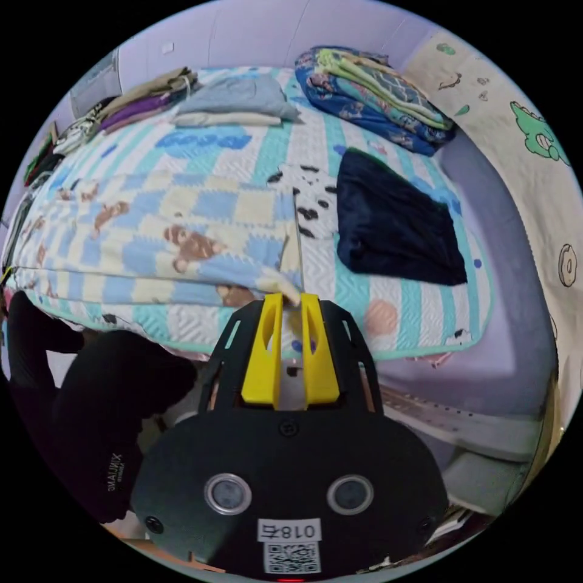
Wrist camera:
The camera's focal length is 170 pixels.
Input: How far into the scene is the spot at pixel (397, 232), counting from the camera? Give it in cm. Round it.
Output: 25 centimeters.
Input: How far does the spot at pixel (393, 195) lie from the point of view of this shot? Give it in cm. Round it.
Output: 29 centimeters.
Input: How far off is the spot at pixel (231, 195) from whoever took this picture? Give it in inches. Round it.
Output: 9 inches.
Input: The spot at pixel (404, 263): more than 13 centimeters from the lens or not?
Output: Yes.
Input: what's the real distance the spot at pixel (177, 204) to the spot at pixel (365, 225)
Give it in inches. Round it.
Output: 11 inches.
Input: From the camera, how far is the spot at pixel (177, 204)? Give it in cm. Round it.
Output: 20 centimeters.
